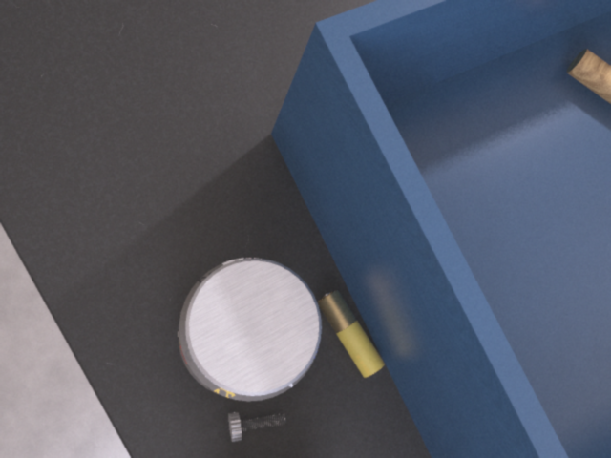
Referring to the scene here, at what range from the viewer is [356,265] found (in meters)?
0.465

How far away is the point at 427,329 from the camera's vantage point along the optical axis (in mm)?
396

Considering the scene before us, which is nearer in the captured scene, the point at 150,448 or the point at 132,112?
the point at 150,448

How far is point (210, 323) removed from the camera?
388mm

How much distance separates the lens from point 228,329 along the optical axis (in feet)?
1.276

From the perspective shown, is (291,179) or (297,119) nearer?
(297,119)

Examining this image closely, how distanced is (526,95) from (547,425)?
1.068 ft

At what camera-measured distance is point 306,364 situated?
393 millimetres

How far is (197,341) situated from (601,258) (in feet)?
1.160

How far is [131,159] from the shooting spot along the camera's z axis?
49.6 centimetres

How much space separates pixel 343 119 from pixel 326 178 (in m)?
0.073

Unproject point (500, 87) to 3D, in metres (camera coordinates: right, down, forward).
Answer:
(0.167, -0.121, 0.568)

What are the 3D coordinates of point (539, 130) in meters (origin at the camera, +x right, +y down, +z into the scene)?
(0.200, -0.084, 0.566)

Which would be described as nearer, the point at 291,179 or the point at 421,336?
the point at 421,336

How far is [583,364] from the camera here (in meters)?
0.527

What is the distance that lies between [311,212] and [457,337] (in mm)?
183

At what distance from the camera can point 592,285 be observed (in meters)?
0.544

